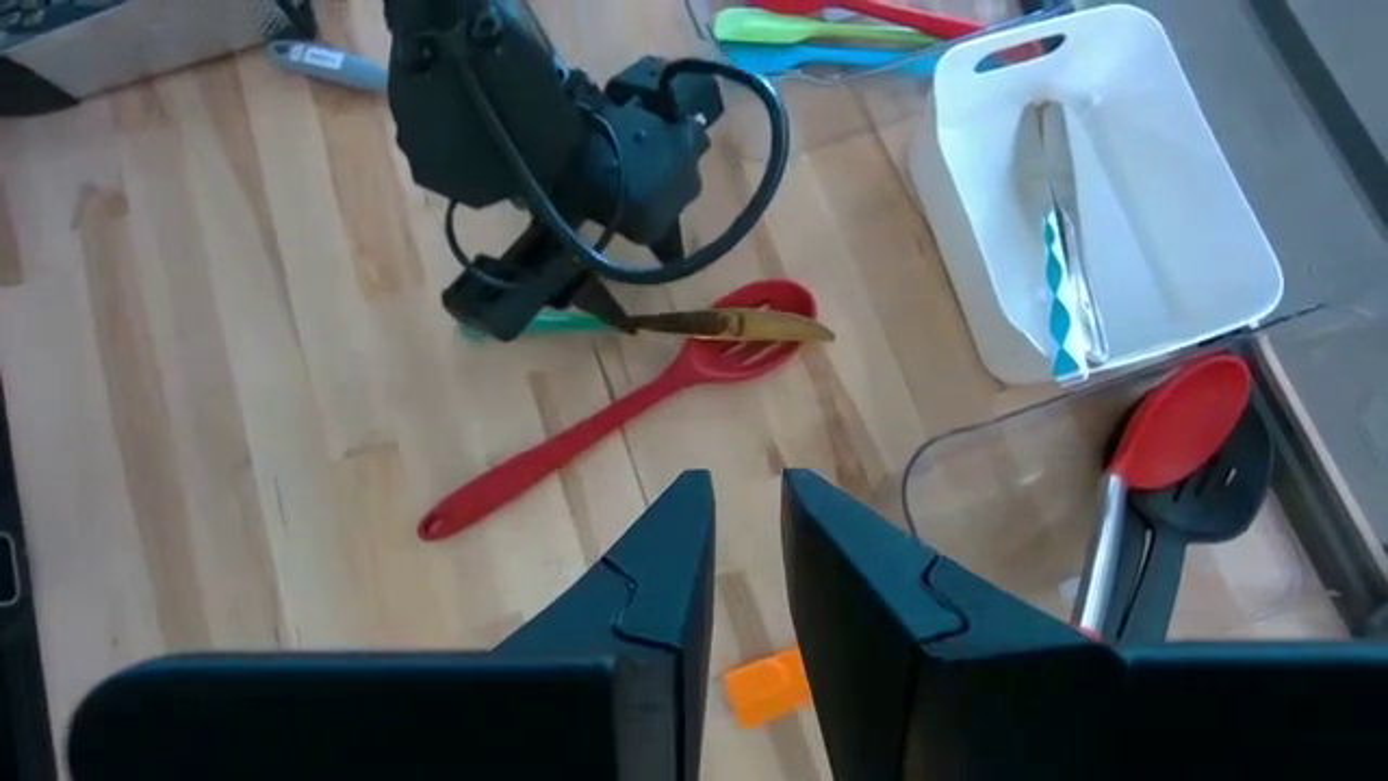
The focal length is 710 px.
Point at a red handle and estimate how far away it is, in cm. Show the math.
Pixel: (528, 467)
Opposite edges: (419, 534), (684, 373)
Span in pixels = √((684 − 419)² + (534 − 373)²) = 310 px
Real span ≈ 18.1 cm
Distance from the camera = focal length × real span / span in pixels = 710 × 18.1 / 310 = 41.5 cm
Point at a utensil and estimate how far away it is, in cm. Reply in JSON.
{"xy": [710, 365], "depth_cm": 42.6}
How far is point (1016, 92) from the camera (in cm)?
44.8
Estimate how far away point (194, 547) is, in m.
0.42
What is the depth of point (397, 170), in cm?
47.2
